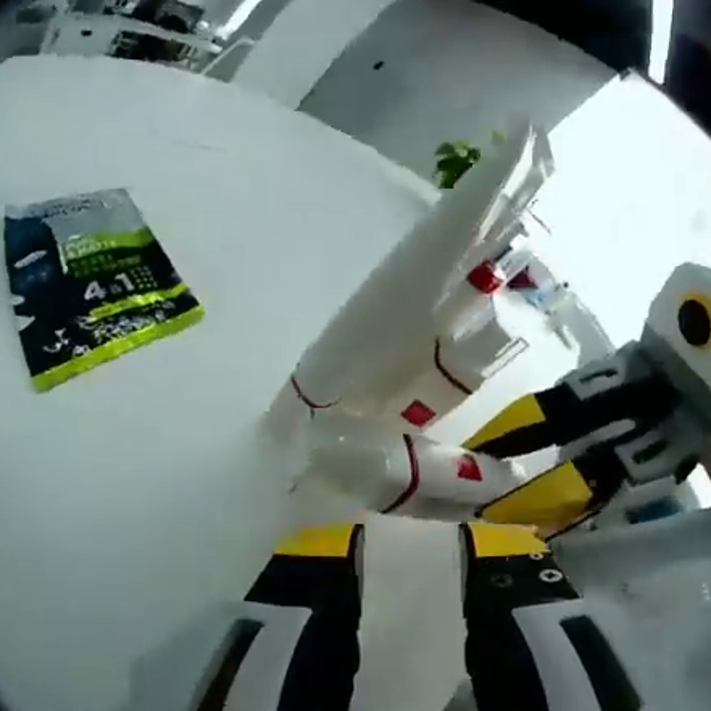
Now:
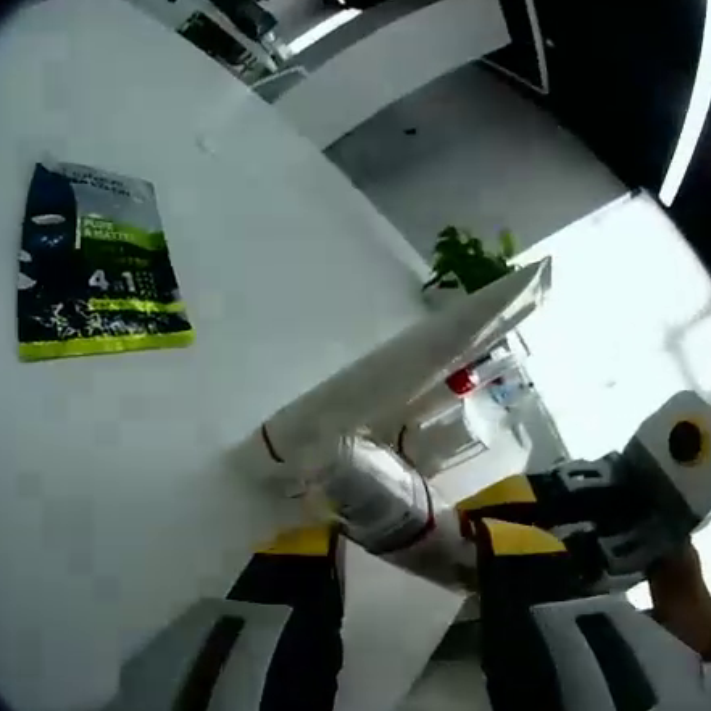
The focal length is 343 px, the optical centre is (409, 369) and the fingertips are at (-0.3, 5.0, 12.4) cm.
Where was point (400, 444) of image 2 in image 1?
[437, 359]
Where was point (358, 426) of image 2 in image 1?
[383, 352]
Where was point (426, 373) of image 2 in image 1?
[440, 279]
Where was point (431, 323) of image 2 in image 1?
[428, 222]
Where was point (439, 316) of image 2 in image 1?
[439, 210]
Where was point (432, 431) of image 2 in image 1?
[467, 339]
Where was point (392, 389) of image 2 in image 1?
[407, 304]
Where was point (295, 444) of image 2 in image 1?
[324, 386]
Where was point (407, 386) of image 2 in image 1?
[423, 297]
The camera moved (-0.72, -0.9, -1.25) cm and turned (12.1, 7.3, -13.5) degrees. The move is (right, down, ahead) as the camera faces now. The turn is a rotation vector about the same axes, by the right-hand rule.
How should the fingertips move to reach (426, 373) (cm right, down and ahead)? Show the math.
In image 1: (440, 279)
Lens distortion: too large to triangulate
Estimated depth ≈ 13.9 cm
Right of the camera = (x - centre x) × depth / focal length = (426 - 409) × 13.9 / 343 = 0.7 cm
Down from the camera = (y - centre y) × depth / focal length = (373 - 369) × 13.9 / 343 = 0.2 cm
From the fingertips = (right, down, depth) - fingertips = (0.7, 0.2, 13.9) - (-0.3, 5.0, 12.4) = (1.0, -4.8, 1.5) cm
Is that point where the fingertips would close? no
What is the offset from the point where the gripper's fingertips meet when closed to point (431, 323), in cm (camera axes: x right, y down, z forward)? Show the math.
In image 1: (428, 222)
Lens distortion: too large to triangulate
Estimated depth ≈ 13.1 cm
Right of the camera = (x - centre x) × depth / focal length = (431 - 409) × 13.1 / 343 = 0.8 cm
Down from the camera = (y - centre y) × depth / focal length = (323 - 369) × 13.1 / 343 = -1.8 cm
From the fingertips = (right, down, depth) - fingertips = (0.8, -1.8, 13.1) - (-0.3, 5.0, 12.4) = (1.1, -6.8, 0.7) cm
Is that point where the fingertips would close? no
